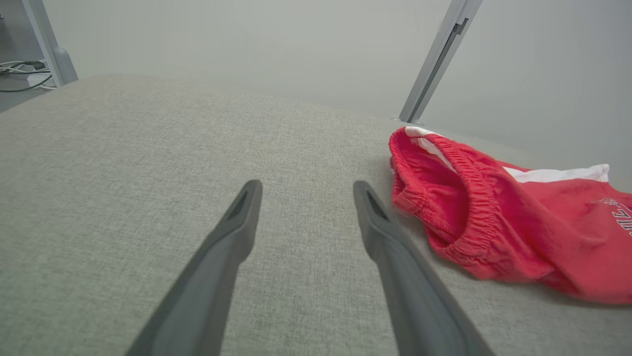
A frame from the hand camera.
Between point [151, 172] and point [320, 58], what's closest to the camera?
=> point [151, 172]
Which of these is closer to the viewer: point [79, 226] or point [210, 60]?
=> point [79, 226]
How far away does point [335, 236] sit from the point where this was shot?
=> 181 mm
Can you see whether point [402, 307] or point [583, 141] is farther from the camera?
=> point [583, 141]
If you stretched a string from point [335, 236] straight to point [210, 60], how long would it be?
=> 636 mm
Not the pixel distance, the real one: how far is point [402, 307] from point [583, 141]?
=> 985 mm
